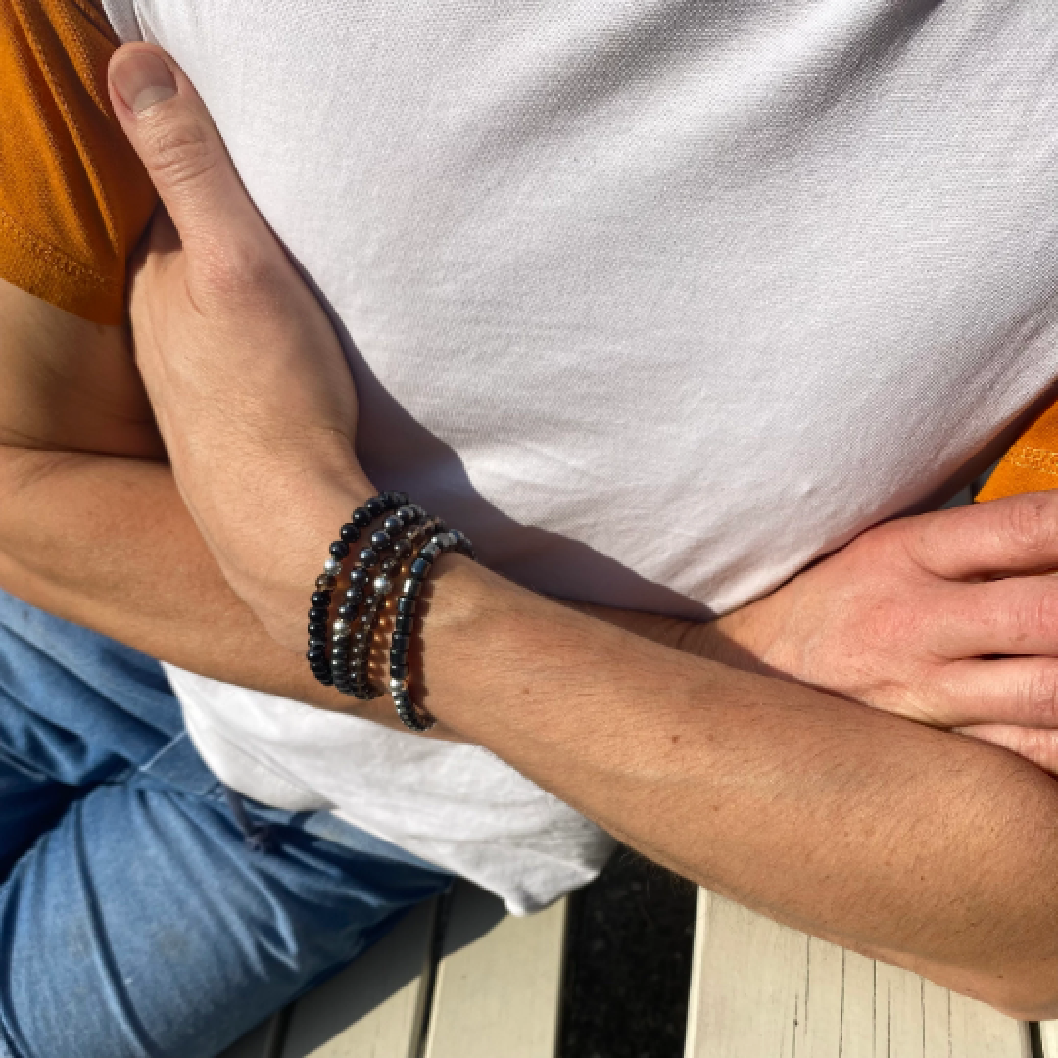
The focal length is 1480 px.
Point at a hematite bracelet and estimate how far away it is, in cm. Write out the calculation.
Pixel: (408, 622)
Edge pixels: (400, 720), (437, 533)
Span in pixels = √((437 - 400)² + (720 - 533)²) = 191 px
Physical span ≈ 5.9 cm
Depth = focal length · physical span / span in pixels = 1480 · 5.9 / 191 = 45.7 cm
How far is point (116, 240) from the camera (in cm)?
49.3
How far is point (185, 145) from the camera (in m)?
0.46
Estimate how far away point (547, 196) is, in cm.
43.6
